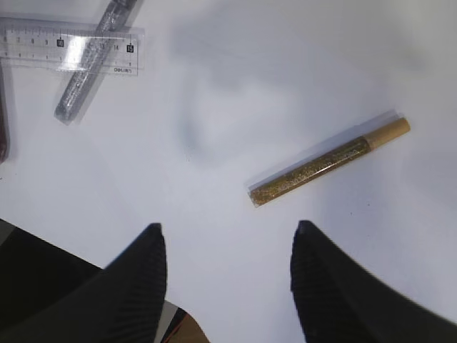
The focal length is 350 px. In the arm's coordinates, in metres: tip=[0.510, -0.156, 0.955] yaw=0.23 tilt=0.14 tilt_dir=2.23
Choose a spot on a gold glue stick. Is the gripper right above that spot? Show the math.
Gold glue stick: at (328, 161)
Spot straight below the gripper: (234, 128)
Offset right in the image ≈ 0.072 m
Offset up in the image ≈ -0.022 m
Image right, in the arm's axes = (cos(yaw), sin(yaw)) = (cos(0.23), sin(0.23)) = (0.974, 0.228)
Image up, in the arm's axes = (-sin(yaw), cos(yaw)) = (-0.228, 0.974)
Move = offset right × image right + offset up × image up = 0.072 × (0.974, 0.228) + (-0.022) × (-0.228, 0.974) = (0.075, -0.005) m
New position = tip + move = (0.510, -0.156) + (0.075, -0.005) = (0.585, -0.161) m
Distance to move = √(0.075² + (-0.005)²) = 0.075 m
Lined up (within 0.02 m)? 0.075 ≥ 0.02, so no
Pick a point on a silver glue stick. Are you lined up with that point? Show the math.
Silver glue stick: at (91, 75)
Spot straight below the gripper: (234, 128)
Offset right in the image ≈ -0.107 m
Offset up in the image ≈ 0.039 m
Image right, in the arm's axes = (cos(yaw), sin(yaw)) = (cos(0.23), sin(0.23)) = (0.974, 0.228)
Image up, in the arm's axes = (-sin(yaw), cos(yaw)) = (-0.228, 0.974)
Move = offset right × image right + offset up × image up = -0.107 × (0.974, 0.228) + 0.039 × (-0.228, 0.974) = (-0.113, 0.014) m
New position = tip + move = (0.510, -0.156) + (-0.113, 0.014) = (0.397, -0.142) m
Distance to move = √((-0.113)² + 0.014²) = 0.114 m
Lined up (within 0.02 m)? 0.114 ≥ 0.02, so no
